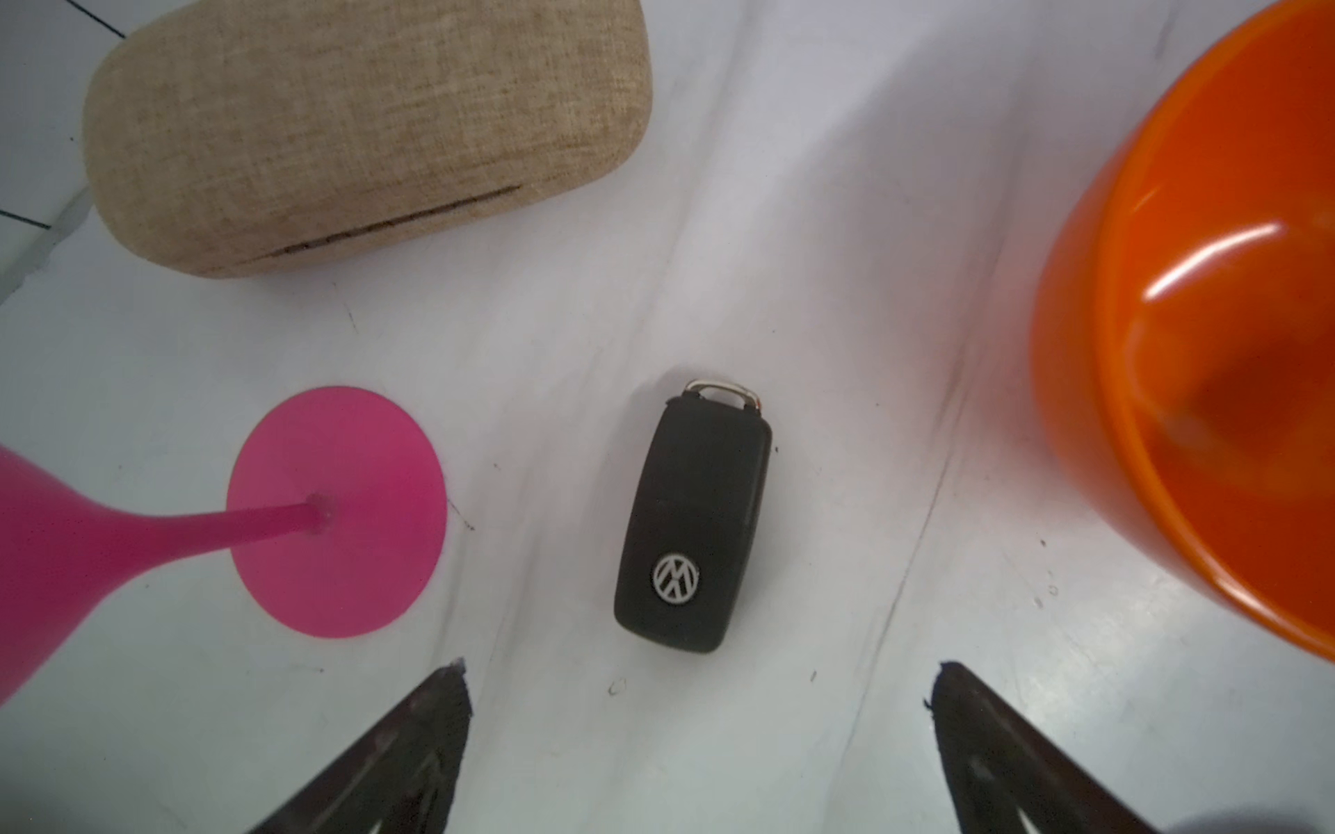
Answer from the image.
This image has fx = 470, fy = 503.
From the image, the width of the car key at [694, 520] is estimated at 3.3 centimeters.
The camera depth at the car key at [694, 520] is 12.2 centimeters.
